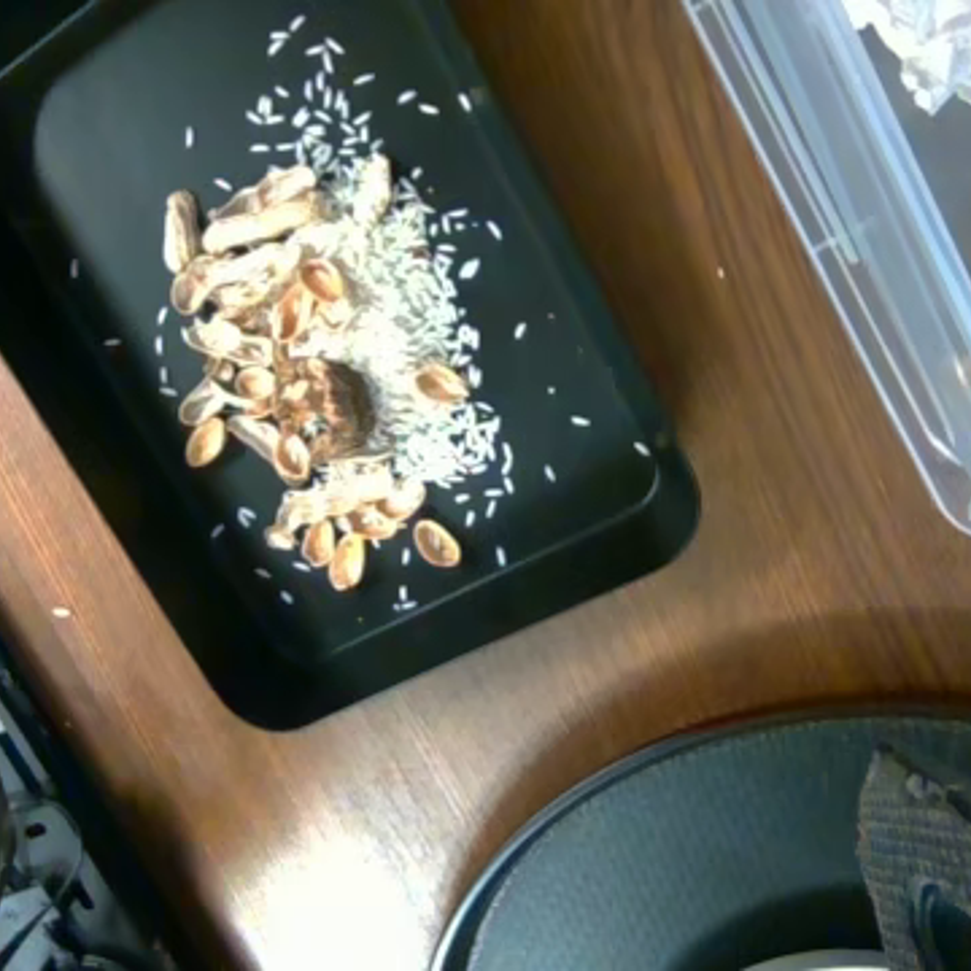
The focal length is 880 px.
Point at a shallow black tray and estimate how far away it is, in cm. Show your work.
Location: (36, 103)
Edges: (44, 420), (524, 161)
Size in pixels = √((524 − 44)² + (420 − 161)²) = 545 px
Physical size ≈ 19.1 cm
Distance from the camera = focal length × physical size ÷ size in pixels = 880 × 19.1 ÷ 545 = 30.8 cm
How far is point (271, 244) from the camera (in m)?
0.311
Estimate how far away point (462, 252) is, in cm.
30.3
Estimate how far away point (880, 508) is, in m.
0.307
